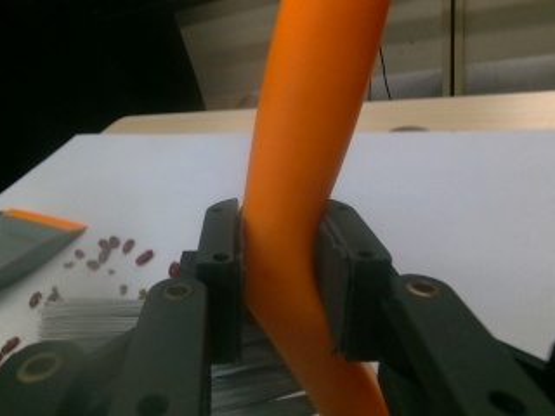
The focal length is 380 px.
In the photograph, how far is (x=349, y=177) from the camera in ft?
1.11

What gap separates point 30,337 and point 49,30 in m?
1.00

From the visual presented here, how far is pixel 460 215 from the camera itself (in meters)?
0.27

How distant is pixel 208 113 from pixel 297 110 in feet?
1.78

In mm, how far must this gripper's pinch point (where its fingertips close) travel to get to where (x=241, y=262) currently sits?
38

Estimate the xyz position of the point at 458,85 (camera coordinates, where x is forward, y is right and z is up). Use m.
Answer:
(1.364, 0.624, 0.424)

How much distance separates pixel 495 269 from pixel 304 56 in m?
0.21

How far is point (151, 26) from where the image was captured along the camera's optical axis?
123.4cm

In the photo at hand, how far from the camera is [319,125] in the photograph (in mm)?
77

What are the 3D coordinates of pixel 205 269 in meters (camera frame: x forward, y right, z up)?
(0.072, -0.014, -0.012)

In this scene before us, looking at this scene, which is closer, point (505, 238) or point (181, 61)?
point (505, 238)

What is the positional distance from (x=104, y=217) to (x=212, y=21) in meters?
1.31

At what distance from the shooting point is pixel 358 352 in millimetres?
79

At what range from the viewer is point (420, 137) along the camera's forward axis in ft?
1.16

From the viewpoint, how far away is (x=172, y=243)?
13.11 inches

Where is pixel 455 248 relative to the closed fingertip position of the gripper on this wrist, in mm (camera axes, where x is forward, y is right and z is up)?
(140, 115, -20)

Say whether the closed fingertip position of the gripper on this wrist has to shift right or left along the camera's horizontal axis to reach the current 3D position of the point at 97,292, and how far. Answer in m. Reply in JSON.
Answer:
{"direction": "left", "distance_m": 0.152}

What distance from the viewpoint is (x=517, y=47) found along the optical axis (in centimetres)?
122.7

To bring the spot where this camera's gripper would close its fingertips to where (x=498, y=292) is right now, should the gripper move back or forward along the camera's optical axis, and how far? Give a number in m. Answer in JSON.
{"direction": "forward", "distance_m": 0.110}

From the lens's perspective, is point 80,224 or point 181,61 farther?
point 181,61

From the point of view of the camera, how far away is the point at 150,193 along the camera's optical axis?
41.3cm

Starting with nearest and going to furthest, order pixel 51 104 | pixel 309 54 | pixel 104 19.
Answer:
pixel 309 54
pixel 51 104
pixel 104 19

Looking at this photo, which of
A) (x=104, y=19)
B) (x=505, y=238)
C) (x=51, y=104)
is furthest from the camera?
(x=104, y=19)

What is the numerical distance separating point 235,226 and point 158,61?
134.9 cm

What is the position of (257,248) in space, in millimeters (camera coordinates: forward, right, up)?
(87, -5, -9)

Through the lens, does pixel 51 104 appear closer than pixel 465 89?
Yes

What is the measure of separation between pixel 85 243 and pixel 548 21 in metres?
1.38
